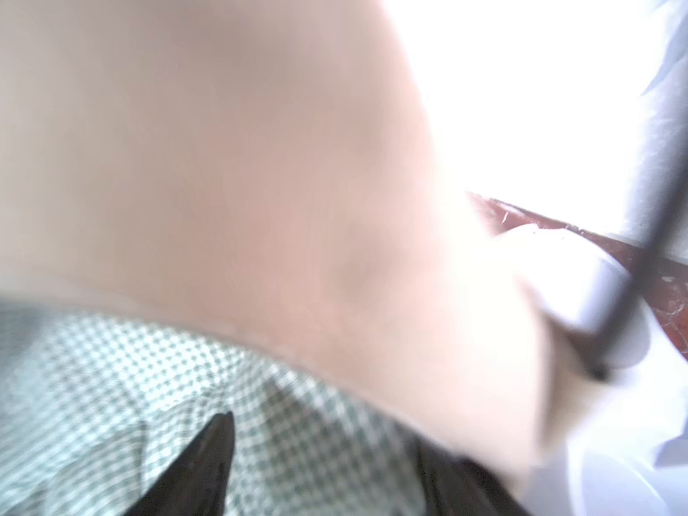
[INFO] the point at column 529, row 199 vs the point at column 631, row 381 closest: the point at column 631, row 381
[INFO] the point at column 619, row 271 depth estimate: 28.6cm
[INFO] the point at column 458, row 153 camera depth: 39.9cm
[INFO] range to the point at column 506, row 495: 6.5cm
